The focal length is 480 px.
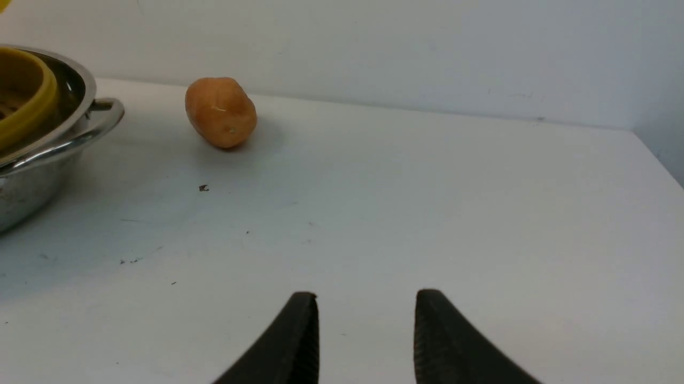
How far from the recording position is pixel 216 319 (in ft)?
0.996

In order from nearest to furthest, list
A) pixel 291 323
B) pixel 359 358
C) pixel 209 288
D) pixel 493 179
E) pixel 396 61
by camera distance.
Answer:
pixel 291 323
pixel 359 358
pixel 209 288
pixel 493 179
pixel 396 61

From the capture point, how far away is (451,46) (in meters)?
0.532

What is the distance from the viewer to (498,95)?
1.837ft

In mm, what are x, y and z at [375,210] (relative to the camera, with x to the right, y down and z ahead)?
(20, 8, 406)

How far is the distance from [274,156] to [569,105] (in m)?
0.343

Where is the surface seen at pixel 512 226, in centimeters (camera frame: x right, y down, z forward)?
(13.2, 2.2, 40.1)

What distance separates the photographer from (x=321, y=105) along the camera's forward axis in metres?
0.571

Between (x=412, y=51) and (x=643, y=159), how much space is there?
0.887 feet

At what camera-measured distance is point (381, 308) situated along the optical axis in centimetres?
31.9

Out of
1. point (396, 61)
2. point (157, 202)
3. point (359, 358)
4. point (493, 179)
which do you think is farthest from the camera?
point (396, 61)

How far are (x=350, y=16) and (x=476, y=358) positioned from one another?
49.7cm

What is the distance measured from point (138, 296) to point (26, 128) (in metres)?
0.142

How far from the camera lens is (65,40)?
57.5 centimetres

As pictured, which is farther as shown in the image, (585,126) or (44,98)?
(585,126)

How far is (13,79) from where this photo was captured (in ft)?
1.392

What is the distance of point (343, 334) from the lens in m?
0.300

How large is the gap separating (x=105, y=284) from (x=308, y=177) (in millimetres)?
188

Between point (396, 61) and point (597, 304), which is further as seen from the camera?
point (396, 61)

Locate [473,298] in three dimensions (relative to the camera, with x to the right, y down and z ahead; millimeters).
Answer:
(83, 67, 331)

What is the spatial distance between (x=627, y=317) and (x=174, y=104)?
480 mm

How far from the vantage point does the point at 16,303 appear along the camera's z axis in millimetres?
304

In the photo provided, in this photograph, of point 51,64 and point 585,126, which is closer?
point 51,64
